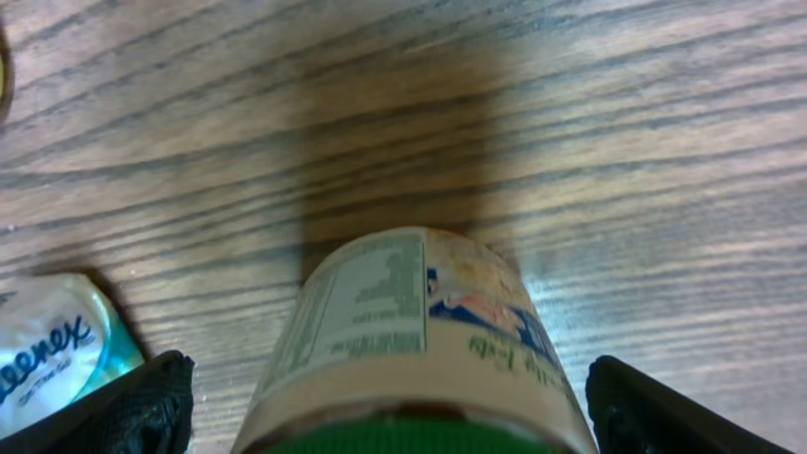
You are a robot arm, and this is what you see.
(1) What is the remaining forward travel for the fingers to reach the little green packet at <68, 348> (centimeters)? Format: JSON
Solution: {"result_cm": 0.8}
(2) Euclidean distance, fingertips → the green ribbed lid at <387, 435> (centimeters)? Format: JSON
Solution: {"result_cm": 4.3}
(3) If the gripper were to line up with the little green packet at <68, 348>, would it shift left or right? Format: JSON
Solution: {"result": "left"}
